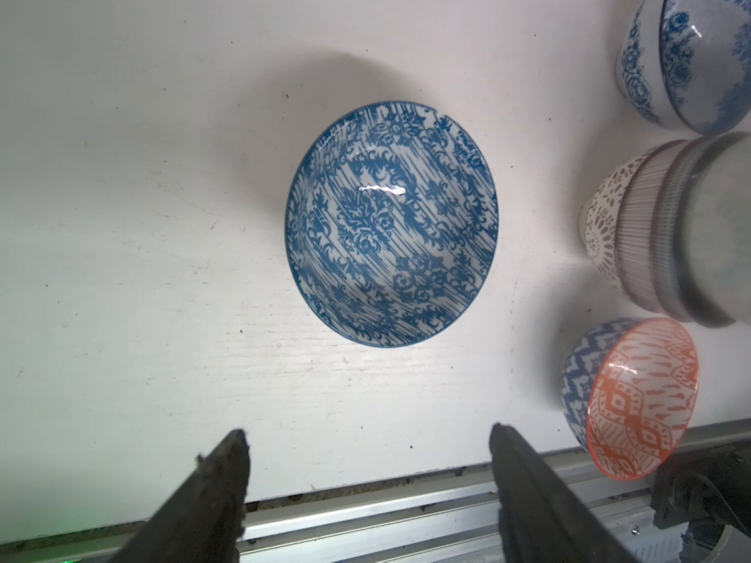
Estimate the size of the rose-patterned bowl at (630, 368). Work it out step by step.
Physical size ≈ 12.0 cm
Opposite edges: (629, 318), (631, 479)
Apparent size = sqrt((631 - 629)^2 + (479 - 318)^2) = 161 px
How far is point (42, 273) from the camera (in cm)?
18.0
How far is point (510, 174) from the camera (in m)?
0.265
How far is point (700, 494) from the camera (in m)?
0.372
